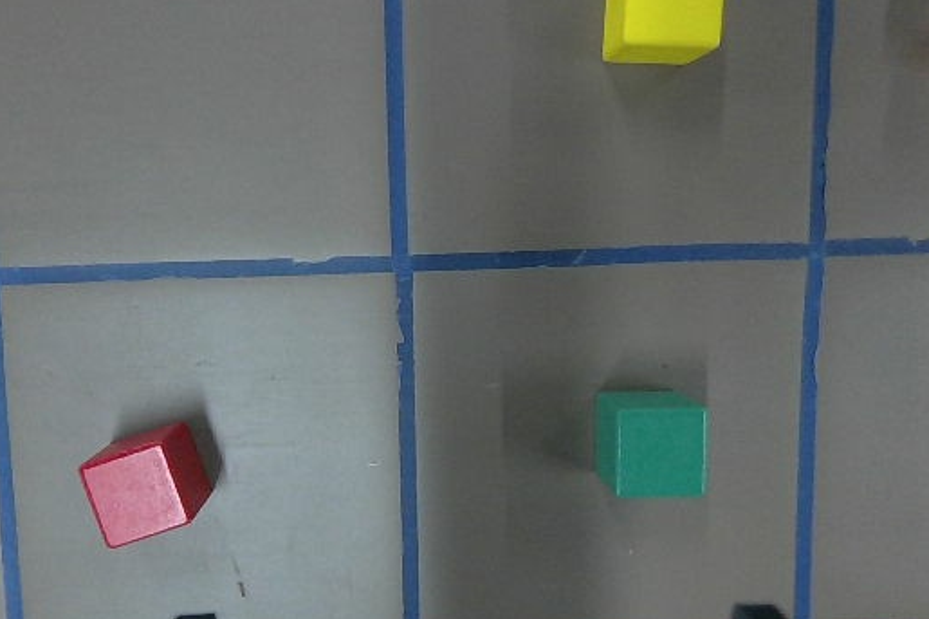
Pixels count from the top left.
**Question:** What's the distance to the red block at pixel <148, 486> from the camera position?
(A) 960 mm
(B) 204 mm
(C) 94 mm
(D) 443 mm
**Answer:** D

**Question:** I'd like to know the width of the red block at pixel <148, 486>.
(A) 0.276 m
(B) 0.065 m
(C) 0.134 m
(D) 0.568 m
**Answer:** B

